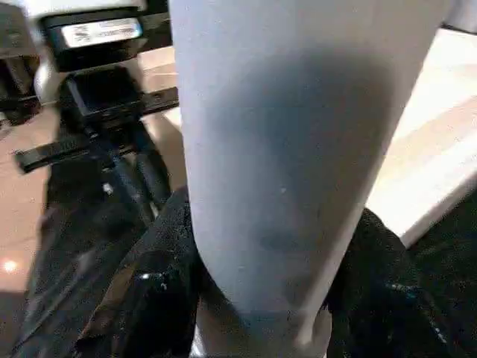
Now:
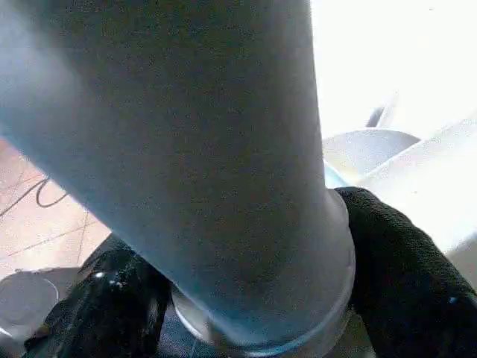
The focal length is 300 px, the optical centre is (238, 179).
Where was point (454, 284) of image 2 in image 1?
on the gripper
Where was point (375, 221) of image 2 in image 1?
on the gripper
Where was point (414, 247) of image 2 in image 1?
on the gripper
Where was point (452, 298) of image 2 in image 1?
on the gripper
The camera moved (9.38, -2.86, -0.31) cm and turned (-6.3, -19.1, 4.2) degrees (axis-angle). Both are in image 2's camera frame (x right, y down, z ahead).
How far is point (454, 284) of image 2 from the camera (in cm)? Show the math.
Same point in image 1: it moves with the camera, so can't triangulate
Estimated depth ≈ 6.0 cm
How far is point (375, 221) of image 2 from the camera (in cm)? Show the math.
Same point in image 1: it moves with the camera, so can't triangulate
Estimated depth ≈ 8.0 cm
